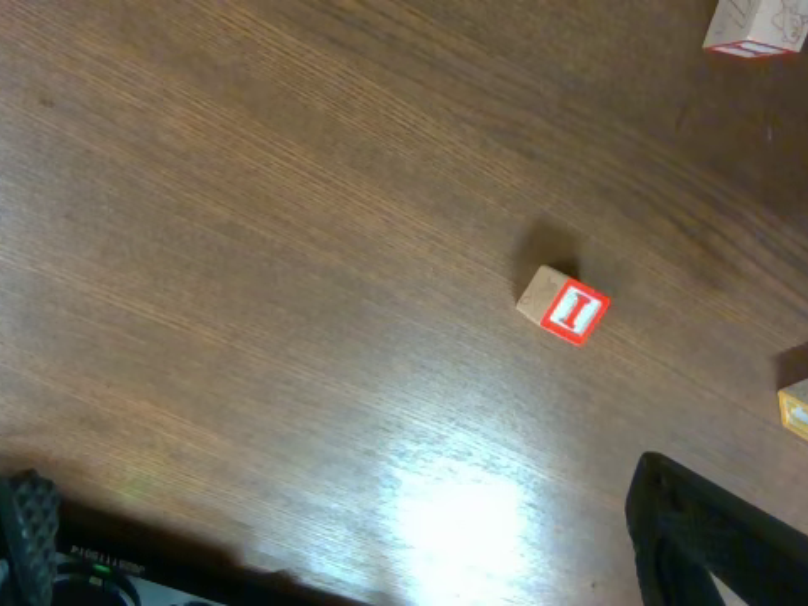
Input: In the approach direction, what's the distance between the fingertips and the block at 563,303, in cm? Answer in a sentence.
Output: The gripper's remaining advance to be level with the block at 563,303 is 19.3 centimeters.
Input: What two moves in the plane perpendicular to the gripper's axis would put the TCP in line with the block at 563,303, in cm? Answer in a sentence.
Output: To line the gripper up with the block at 563,303 in its own frame, it should move 12.8 centimeters right and 5.7 centimeters down.
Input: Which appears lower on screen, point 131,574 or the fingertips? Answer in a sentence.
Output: Point 131,574 is lower in the photo.
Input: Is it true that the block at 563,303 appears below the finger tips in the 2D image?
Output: No.
